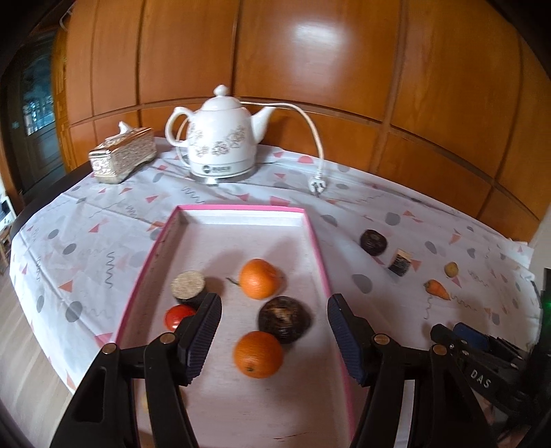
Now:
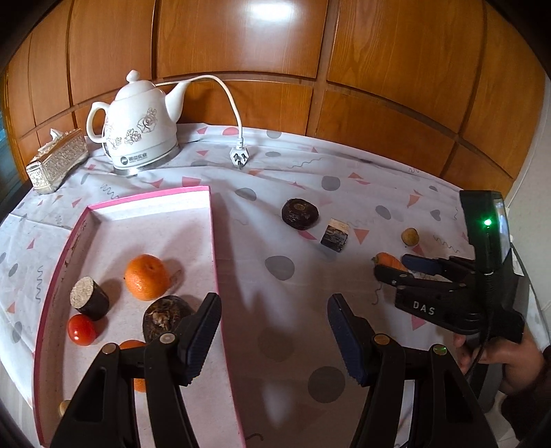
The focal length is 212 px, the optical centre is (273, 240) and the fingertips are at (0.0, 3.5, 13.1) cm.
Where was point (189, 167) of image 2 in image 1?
[273, 187]
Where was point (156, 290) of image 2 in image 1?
[271, 290]
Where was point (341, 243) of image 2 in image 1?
[405, 269]
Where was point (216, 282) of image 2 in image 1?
[328, 289]
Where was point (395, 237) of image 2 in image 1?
[440, 268]
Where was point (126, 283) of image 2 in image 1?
[239, 281]
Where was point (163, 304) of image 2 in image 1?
[280, 302]
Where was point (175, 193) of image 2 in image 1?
[273, 210]
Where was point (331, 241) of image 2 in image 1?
[398, 266]
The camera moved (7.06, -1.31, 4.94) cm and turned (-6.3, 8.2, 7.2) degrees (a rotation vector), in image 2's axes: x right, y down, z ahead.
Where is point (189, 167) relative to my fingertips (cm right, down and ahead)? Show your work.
In image 1: (273, 187)
Lens distortion: too large to triangulate
Estimated depth ≈ 29.6 cm
Right of the camera ≈ -13.0 cm
Down from the camera ≈ -11.3 cm
From the fingertips = (right, down, depth) − fingertips = (-13.0, -11.3, 29.6) − (0.0, 3.5, 13.1) = (-13.0, -14.8, 16.5) cm
Between the fingers? no
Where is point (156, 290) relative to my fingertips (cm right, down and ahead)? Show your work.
In image 1: (271, 290)
Lens distortion: too large to triangulate
Estimated depth ≈ 15.1 cm
Right of the camera ≈ -9.6 cm
Down from the camera ≈ 4.1 cm
From the fingertips = (right, down, depth) − fingertips = (-9.6, 4.1, 15.1) − (0.0, 3.5, 13.1) = (-9.6, 0.6, 2.0) cm
Between the fingers? no
